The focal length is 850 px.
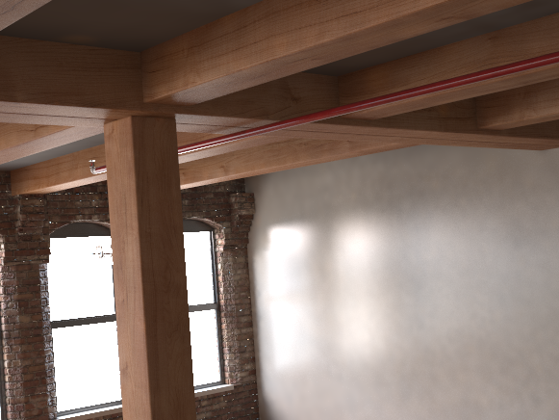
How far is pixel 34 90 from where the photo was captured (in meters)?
4.05

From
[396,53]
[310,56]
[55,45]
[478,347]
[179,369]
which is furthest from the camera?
[478,347]

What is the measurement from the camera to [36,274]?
919 cm

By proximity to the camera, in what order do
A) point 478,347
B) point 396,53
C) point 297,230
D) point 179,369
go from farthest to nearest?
point 297,230 > point 478,347 > point 396,53 > point 179,369

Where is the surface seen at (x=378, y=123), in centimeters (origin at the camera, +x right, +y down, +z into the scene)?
(66, -57, 567)

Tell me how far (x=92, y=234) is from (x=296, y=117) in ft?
18.3

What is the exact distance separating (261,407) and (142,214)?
7.00m

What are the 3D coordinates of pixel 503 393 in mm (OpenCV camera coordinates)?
(2191, 1792, 8288)

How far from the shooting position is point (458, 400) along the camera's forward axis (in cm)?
869

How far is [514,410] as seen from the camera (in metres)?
8.20

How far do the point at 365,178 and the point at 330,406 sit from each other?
2.74 meters

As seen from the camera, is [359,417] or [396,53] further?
[359,417]

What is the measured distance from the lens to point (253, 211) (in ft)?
36.1

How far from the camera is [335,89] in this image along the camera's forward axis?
5.42 m

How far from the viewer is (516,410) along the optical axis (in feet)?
26.9

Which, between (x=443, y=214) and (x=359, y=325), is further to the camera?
(x=359, y=325)

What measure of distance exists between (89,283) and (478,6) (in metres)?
7.50

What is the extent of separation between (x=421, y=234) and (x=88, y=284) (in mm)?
3841

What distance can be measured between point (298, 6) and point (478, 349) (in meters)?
5.75

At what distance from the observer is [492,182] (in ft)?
27.4

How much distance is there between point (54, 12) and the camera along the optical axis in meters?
3.67

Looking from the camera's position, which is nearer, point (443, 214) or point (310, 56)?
point (310, 56)

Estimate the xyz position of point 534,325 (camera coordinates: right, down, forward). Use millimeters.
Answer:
(2409, 1087, 8029)
